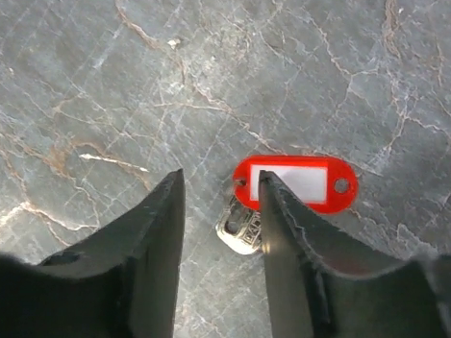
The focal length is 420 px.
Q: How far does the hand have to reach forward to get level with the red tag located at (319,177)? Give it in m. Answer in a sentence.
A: The red tag located at (319,177) lies ahead of the gripper tips, along the gripper axis, by 0.008 m.
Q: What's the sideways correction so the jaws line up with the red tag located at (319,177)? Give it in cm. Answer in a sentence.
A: Taken left-right from the claw, the red tag located at (319,177) is located 3.8 cm to the right.
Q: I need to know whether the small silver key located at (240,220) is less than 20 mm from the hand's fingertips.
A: no
